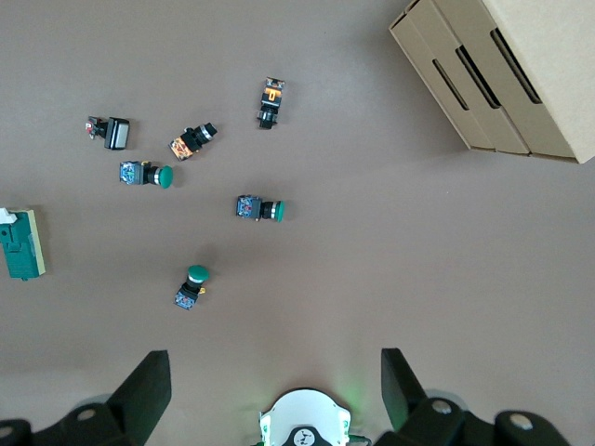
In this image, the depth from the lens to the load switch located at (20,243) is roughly 61cm.
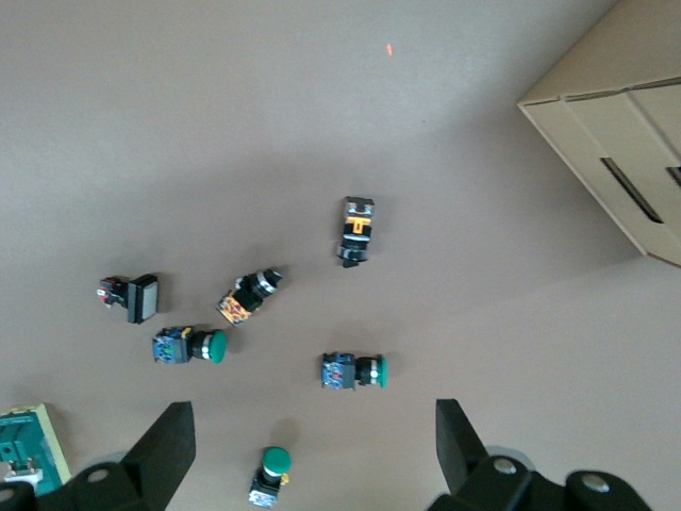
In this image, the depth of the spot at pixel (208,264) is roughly 48cm.
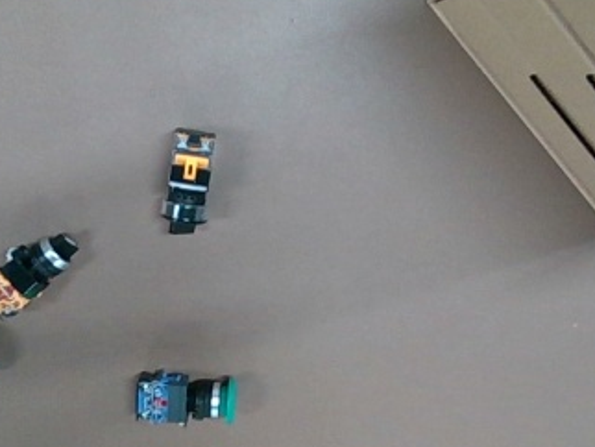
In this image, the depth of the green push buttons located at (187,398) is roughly 55cm.
